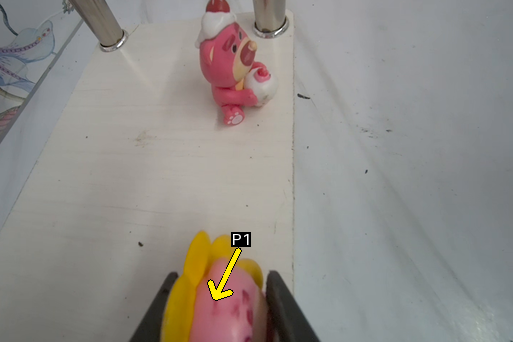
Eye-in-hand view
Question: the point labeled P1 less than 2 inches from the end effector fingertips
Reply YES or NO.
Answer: YES

